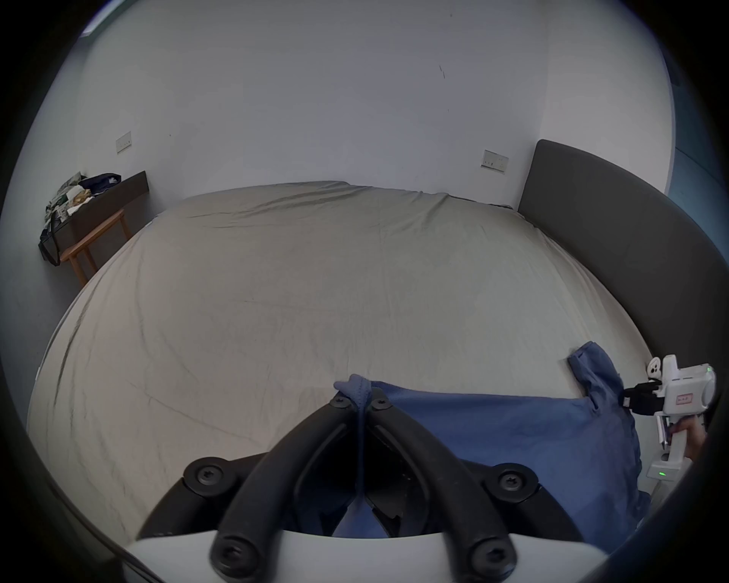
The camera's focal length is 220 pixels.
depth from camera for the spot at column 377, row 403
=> About 8.8 cm
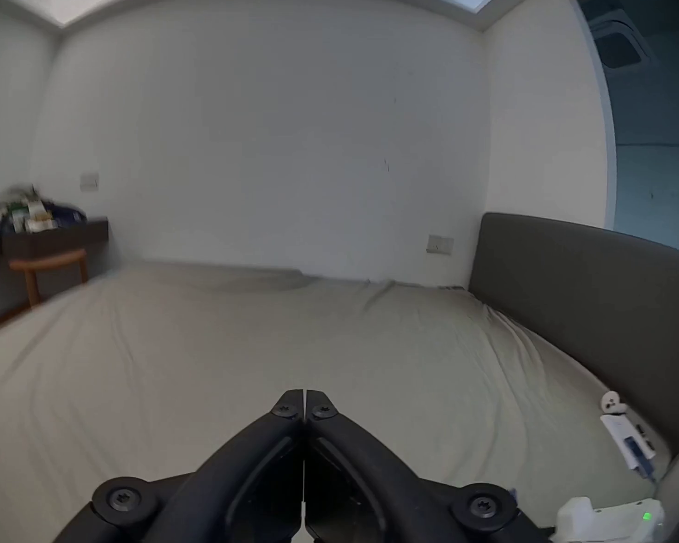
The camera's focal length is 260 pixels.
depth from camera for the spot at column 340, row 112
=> About 123.5 cm
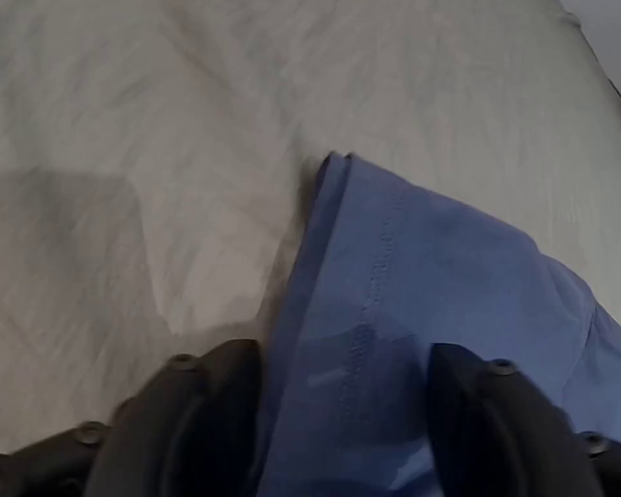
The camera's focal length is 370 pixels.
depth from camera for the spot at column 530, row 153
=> About 28.8 cm
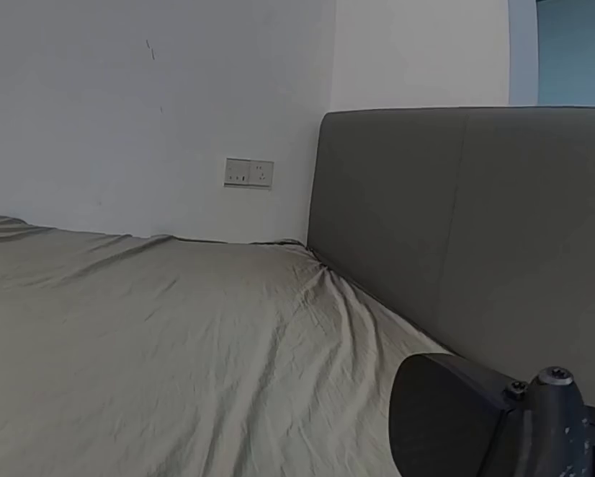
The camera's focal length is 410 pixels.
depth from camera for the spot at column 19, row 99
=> About 107.3 cm
